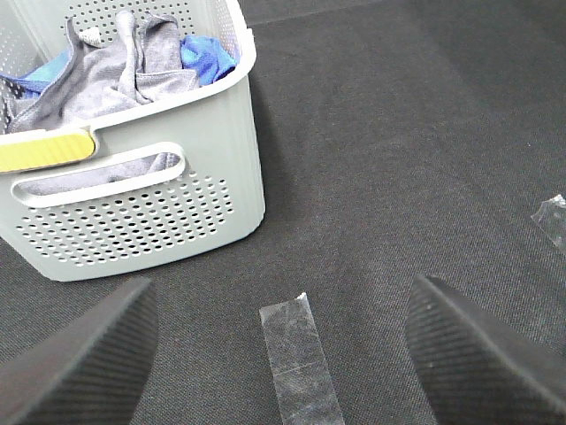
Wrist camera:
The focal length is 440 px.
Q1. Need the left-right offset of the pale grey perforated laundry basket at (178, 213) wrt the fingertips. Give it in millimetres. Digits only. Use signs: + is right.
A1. -83

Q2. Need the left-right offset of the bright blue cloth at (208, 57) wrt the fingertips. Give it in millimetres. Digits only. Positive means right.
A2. -77

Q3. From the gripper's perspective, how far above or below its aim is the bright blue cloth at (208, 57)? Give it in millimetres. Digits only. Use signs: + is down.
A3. -39

